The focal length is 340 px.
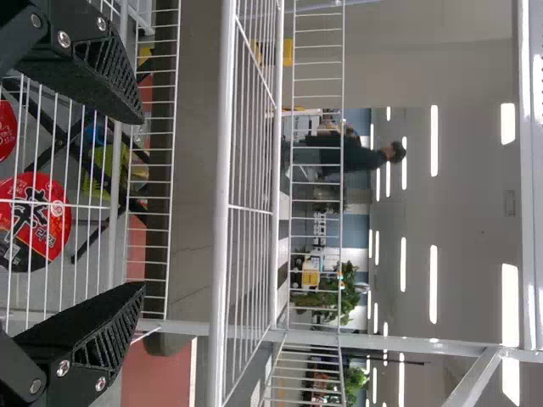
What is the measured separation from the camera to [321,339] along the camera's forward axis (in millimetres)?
488

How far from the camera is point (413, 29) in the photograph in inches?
58.06

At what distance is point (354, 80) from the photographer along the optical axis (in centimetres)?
181.5

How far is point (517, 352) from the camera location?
1.462ft

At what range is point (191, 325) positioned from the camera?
519 millimetres

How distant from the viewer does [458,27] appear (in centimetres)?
143.9
